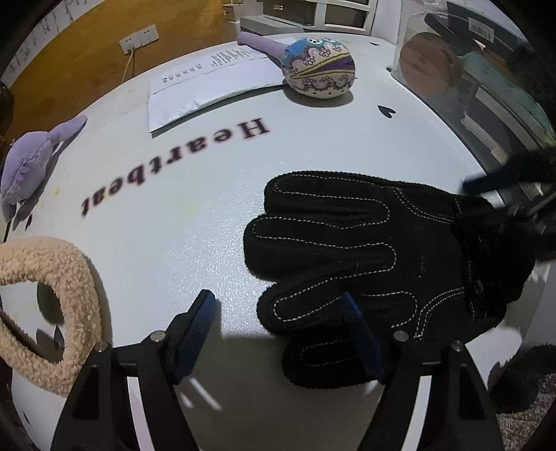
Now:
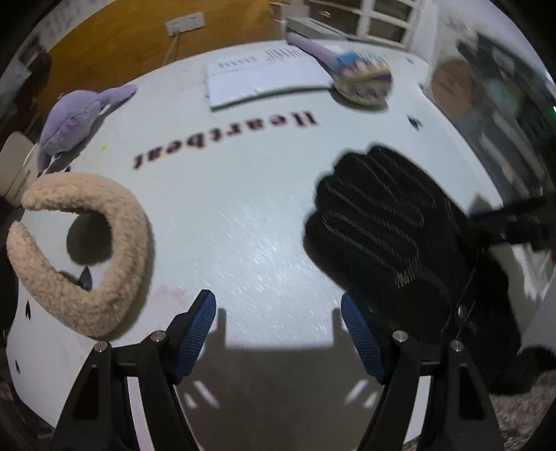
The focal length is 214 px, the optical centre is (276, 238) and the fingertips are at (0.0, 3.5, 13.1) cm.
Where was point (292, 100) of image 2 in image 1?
[239, 107]
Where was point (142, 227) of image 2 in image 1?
[88, 291]
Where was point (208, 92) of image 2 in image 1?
[148, 114]
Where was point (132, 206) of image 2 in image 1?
[74, 271]
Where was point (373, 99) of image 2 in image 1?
[334, 90]
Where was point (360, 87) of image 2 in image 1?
[316, 79]
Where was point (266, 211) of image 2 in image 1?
[209, 237]
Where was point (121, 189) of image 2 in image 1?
[61, 253]
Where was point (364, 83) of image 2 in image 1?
[321, 73]
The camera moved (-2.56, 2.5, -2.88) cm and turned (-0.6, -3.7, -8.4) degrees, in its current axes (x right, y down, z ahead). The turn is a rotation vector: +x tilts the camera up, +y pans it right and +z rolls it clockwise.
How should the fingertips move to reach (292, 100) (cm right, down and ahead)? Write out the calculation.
In image 1: (239, 107)
Lens distortion: too large to triangulate
Estimated depth ~ 22.1 cm
Right of the camera ~ 2.0 cm
Down from the camera ~ -16.8 cm
From the fingertips = (right, down, depth) - fingertips = (2.0, -16.8, 22.1) - (0.0, 3.5, 13.1) = (2.0, -20.3, 9.0) cm
Is that point where the fingertips would close? no
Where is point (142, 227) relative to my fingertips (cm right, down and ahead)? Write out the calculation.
In image 1: (88, 291)
Lens distortion: too large to triangulate
Estimated depth ~ 14.6 cm
Right of the camera ~ -10.6 cm
Down from the camera ~ -0.9 cm
From the fingertips = (right, down, depth) - fingertips = (-10.6, -0.9, 14.6) - (0.0, 3.5, 13.1) = (-10.6, -4.4, 1.5) cm
Is that point where the fingertips would close? no
